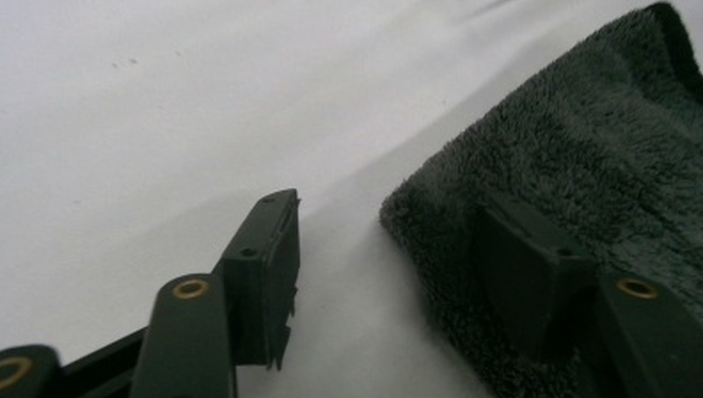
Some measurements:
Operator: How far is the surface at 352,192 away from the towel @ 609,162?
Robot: ~8 centimeters.
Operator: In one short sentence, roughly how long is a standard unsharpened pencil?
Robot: A standard unsharpened pencil is about 19 centimetres long.
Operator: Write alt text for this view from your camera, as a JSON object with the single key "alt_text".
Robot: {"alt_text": "Two black gripper fingers above a white surface, with a dark grey towel on the right."}
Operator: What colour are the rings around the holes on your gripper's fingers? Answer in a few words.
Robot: A brassy gold colour.
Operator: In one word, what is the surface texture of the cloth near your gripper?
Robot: Fuzzy
